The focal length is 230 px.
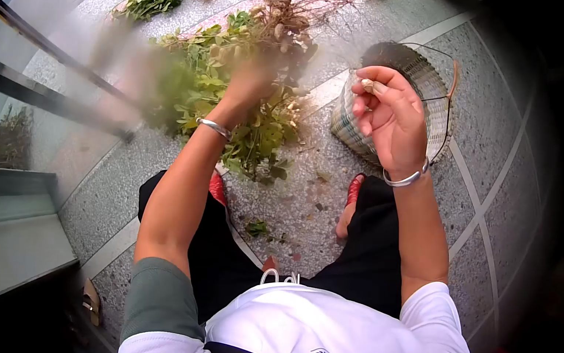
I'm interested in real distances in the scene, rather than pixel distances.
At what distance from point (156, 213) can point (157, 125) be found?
1.967 feet

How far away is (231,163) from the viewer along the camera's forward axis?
49.5cm

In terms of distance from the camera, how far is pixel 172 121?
73.0 centimetres

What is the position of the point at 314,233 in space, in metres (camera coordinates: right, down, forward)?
(0.114, 0.199, 0.771)

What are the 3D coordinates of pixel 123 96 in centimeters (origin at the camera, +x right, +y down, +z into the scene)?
(-60.7, -29.7, 66.4)

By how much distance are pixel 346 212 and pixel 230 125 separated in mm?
540

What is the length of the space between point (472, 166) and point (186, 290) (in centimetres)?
126.7

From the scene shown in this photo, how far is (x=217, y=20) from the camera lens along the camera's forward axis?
74.0cm

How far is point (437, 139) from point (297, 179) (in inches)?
19.60

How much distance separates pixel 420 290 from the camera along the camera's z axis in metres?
0.25

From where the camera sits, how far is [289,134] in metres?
0.45

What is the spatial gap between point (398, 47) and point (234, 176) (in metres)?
0.68

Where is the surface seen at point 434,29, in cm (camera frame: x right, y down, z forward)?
(86.4, -82.9, 86.3)

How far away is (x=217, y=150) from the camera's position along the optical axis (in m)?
0.30

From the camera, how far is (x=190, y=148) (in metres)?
0.27

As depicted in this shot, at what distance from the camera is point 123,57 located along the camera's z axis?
2.248 ft

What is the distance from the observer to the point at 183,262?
25.7 centimetres

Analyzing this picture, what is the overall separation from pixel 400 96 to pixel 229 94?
21.7cm
